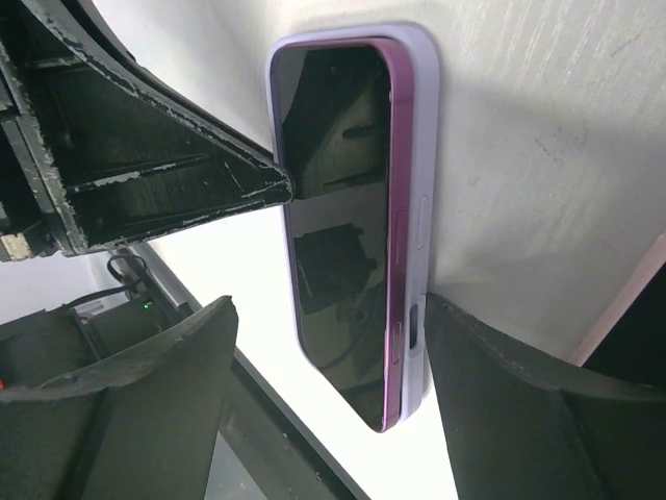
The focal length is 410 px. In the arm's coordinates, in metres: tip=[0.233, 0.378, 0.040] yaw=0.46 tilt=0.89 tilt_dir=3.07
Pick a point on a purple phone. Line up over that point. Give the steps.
Purple phone: pixel (340, 93)
Where the gripper would land: (354, 290)
Offset right in the picture ~ -0.007 m
Offset up in the picture ~ 0.071 m
Picture right, in the arm's axes = (cos(yaw), sin(yaw)) = (cos(0.46), sin(0.46)) = (0.896, 0.444)
Picture up, in the arm's axes = (-sin(yaw), cos(yaw)) = (-0.444, 0.896)
Move = offset right * picture right + offset up * picture up = -0.007 * (0.896, 0.444) + 0.071 * (-0.444, 0.896) = (-0.038, 0.061) m
Goal = tip + move = (0.233, 0.378) + (-0.038, 0.061) = (0.195, 0.439) m
Length of the move = sqrt((-0.038)**2 + 0.061**2) = 0.072 m
Lined up before the move (within 0.02 m)? 0.072 >= 0.02, so no
